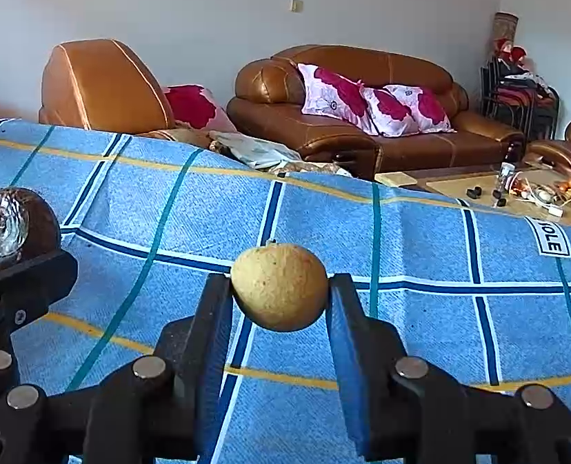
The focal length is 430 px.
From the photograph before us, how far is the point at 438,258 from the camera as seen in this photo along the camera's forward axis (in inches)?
11.69

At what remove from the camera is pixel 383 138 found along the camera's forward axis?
233.5 centimetres

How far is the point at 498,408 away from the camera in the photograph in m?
0.073

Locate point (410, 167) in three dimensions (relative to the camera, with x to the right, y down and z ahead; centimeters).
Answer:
(71.4, -35.6, 232.0)

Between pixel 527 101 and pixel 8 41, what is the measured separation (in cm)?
390.3

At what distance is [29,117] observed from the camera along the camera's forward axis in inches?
82.10

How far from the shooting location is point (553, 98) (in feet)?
10.534

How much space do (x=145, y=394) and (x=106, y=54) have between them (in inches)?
56.49

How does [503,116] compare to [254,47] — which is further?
[503,116]

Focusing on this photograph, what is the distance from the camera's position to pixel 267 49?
8.660ft

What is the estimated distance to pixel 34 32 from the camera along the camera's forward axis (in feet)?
6.137

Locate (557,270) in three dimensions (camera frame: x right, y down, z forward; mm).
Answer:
(213, 37, 284)

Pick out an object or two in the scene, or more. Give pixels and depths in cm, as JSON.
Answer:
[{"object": "dull yellow fruit", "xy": [279, 287], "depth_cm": 11.2}]

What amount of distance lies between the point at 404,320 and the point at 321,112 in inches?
84.48

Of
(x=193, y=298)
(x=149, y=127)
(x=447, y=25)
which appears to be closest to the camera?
(x=193, y=298)

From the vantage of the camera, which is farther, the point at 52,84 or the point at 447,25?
the point at 447,25

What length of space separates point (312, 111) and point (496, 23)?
111.55 inches

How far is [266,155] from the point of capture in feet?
4.920
